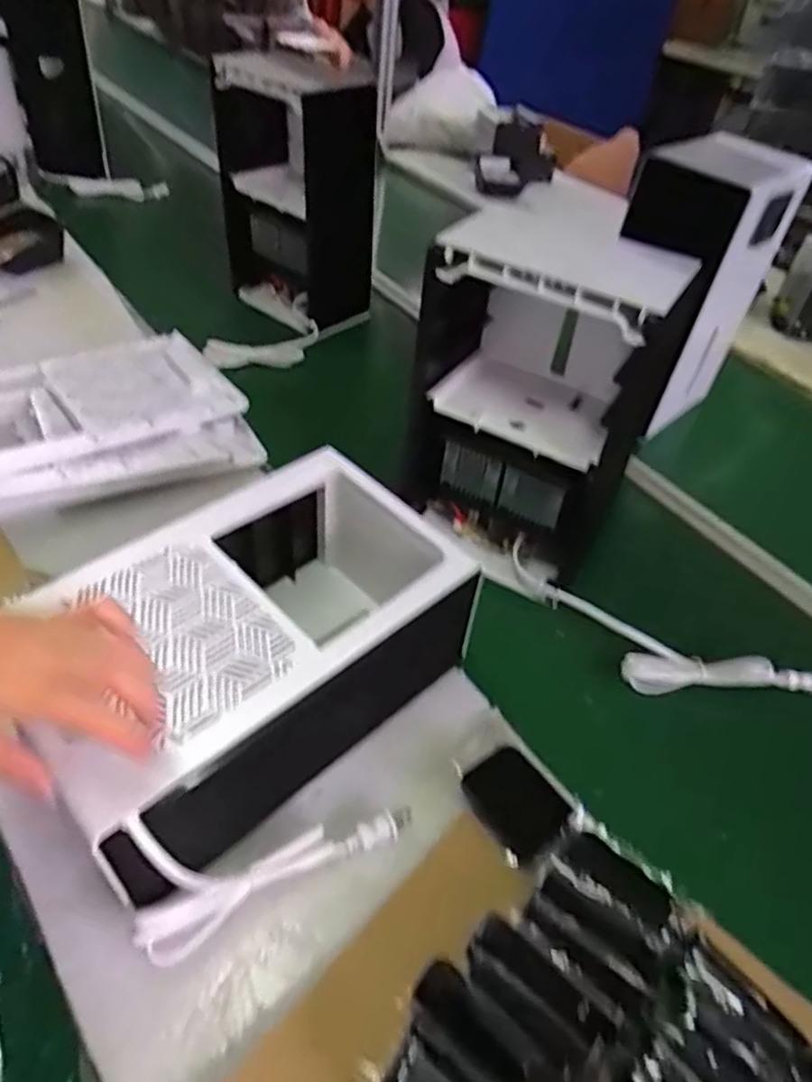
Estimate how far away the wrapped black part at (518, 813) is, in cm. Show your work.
Edge pixels: (480, 757), (554, 845)
Real size ~ 9.2 cm
Size in the image = sqrt((554 - 480)**2 + (845 - 757)**2) = 115 px
Focal length ~ 700 px
Depth = focal length * real size / size in the image = 700 * 9.2 / 115 = 56.0 cm
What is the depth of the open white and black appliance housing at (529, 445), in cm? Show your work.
Edge pixels: (604, 216), (468, 504)
Real size ~ 33.3 cm
Size in the image = sqrt((604 - 468)**2 + (504 - 216)**2) = 318 px
Depth = focal length * real size / size in the image = 700 * 33.3 / 318 = 73.3 cm
